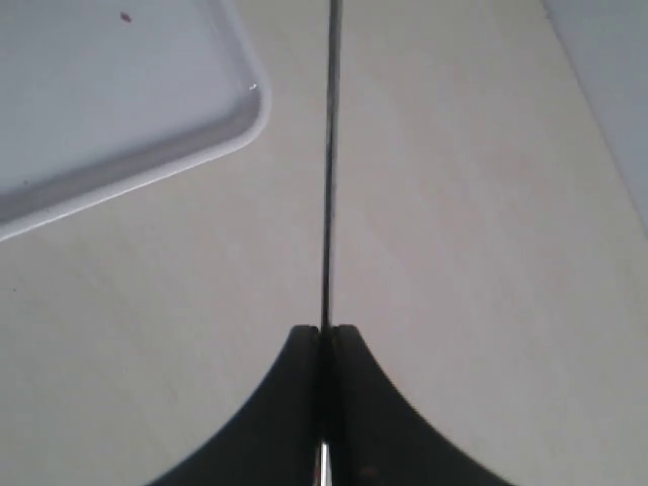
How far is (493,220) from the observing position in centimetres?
33.1

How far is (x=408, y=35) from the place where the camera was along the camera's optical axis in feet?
1.061

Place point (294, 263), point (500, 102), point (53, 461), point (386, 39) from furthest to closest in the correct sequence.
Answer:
point (500, 102) > point (386, 39) > point (294, 263) > point (53, 461)

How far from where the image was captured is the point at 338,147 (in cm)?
29.5

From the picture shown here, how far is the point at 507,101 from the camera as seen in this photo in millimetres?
348

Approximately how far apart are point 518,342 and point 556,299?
44mm

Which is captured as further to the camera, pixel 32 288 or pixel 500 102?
pixel 500 102

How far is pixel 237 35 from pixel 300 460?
0.812ft

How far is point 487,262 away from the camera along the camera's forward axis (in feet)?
1.068

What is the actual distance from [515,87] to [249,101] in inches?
7.69

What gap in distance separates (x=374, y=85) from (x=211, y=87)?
0.101 m

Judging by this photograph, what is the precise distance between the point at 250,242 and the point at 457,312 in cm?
13.8

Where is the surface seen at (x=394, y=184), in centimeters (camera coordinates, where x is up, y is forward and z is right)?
(2.3, 30.6, 4.4)

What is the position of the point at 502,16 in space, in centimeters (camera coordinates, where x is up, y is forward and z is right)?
(14.6, 35.6, 12.8)

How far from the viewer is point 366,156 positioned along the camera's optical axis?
0.988 ft

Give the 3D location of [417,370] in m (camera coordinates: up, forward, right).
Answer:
(-0.087, 0.297, 0.057)

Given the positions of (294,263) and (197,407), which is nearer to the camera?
(197,407)

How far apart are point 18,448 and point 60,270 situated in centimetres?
7.8

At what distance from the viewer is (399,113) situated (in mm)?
314

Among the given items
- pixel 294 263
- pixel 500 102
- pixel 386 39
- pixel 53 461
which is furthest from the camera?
pixel 500 102

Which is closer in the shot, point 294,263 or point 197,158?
point 197,158

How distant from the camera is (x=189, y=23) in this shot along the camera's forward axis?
26.8 cm

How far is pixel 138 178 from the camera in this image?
242 mm
